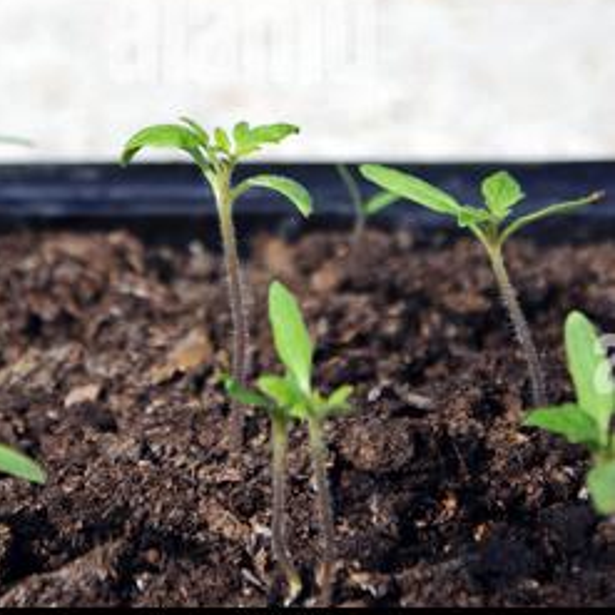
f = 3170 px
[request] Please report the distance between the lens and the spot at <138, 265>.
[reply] About 63.4 centimetres.
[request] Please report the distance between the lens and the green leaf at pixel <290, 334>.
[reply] About 52.5 centimetres.
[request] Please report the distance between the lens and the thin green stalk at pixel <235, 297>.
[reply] About 56.0 centimetres.
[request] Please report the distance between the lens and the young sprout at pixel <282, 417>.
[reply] About 51.2 centimetres.
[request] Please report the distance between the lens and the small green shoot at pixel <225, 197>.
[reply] About 55.3 centimetres.
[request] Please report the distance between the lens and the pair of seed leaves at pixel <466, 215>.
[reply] About 54.3 centimetres.
